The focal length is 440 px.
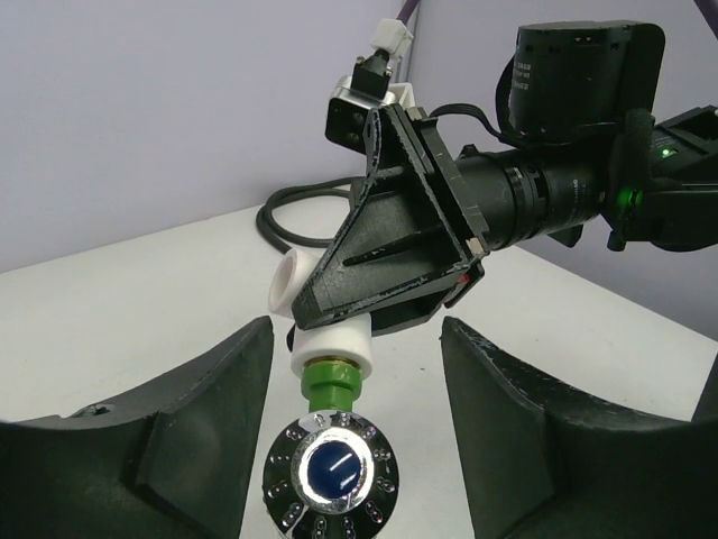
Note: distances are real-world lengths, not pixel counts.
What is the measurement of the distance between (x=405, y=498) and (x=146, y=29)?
60.6 centimetres

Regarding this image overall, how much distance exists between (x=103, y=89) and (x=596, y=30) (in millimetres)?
555

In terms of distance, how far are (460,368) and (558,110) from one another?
0.174 m

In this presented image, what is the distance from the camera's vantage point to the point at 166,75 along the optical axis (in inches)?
23.01

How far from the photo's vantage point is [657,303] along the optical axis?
2.321 ft

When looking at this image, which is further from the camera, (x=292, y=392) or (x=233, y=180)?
(x=233, y=180)

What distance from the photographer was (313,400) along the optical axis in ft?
0.601

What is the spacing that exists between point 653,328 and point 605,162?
49.1 cm

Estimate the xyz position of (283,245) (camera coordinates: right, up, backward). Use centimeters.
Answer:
(-11.9, 4.7, -66.7)

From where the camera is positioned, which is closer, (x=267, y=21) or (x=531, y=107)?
(x=531, y=107)

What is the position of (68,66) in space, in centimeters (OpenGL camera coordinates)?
(-33.9, 24.2, -50.3)

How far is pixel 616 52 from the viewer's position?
21.5cm

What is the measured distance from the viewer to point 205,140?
66.9 cm

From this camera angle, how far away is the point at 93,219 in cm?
60.3

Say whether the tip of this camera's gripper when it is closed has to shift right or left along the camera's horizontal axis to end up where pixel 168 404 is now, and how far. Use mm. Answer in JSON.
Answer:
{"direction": "left", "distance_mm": 32}

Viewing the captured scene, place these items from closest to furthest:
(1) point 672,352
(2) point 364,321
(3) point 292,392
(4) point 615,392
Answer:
(2) point 364,321 < (3) point 292,392 < (4) point 615,392 < (1) point 672,352

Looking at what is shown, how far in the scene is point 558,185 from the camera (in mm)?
246

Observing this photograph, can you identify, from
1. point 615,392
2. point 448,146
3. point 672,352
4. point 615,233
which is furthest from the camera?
point 448,146

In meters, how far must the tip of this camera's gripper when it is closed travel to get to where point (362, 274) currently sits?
0.055

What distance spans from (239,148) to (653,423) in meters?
0.737

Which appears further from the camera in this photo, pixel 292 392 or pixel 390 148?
pixel 292 392

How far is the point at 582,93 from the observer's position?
0.223 metres

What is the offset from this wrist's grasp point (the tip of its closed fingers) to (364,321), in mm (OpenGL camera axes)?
(3, -4, -55)

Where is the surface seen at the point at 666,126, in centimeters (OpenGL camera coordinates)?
(18.5, 9.1, -26.3)

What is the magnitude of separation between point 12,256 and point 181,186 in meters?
0.235

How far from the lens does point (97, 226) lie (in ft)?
2.004

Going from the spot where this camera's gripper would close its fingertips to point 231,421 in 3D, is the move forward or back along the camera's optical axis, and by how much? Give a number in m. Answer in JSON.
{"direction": "back", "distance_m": 0.048}
